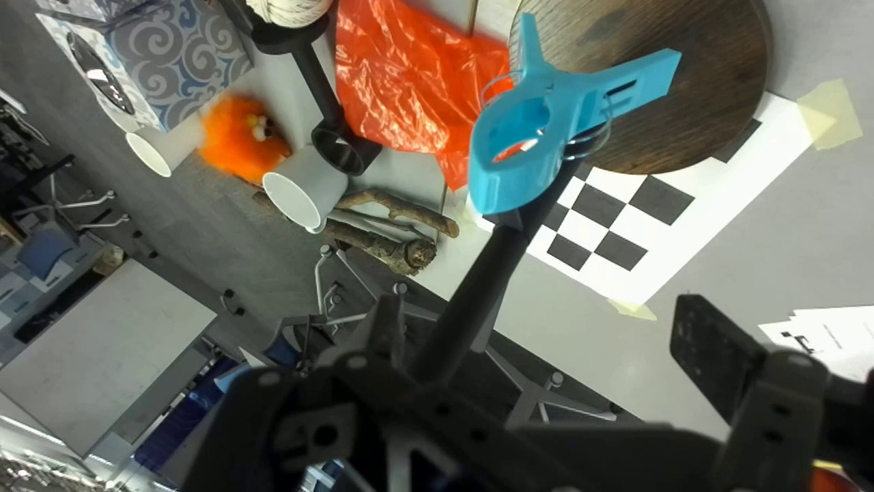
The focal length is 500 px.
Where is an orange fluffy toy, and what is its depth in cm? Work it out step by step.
Position in the image: (244, 149)
Endpoints: (216, 166), (266, 115)
Span in the image = √((266 − 216)² + (166 − 115)²) = 71 px
Actual span ≈ 9.3 cm
Distance = focal length × actual span ÷ span in the image = 500 × 9.3 ÷ 71 = 65.5 cm
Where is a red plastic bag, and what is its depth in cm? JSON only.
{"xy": [417, 69], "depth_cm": 41.8}
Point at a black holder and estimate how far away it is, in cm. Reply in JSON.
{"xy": [347, 149], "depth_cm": 55.1}
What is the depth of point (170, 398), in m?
4.792
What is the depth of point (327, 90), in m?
0.495
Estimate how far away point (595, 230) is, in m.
0.473
